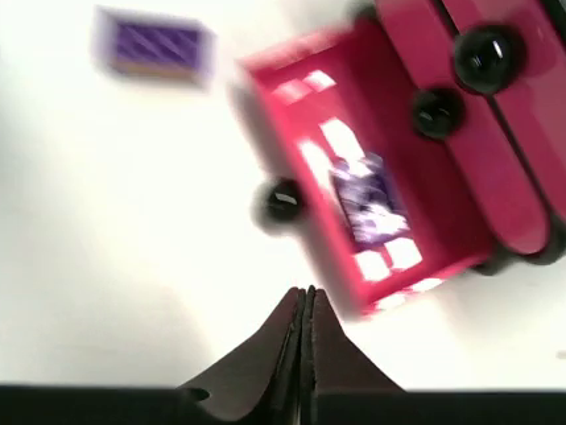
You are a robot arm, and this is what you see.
estimated depth of point (269, 52): 14.9 in
nearer item, point (251, 353) vs point (252, 140): point (251, 353)
point (401, 359) distance to camera: 13.2 in
nearer of point (180, 25) and point (523, 230): point (523, 230)
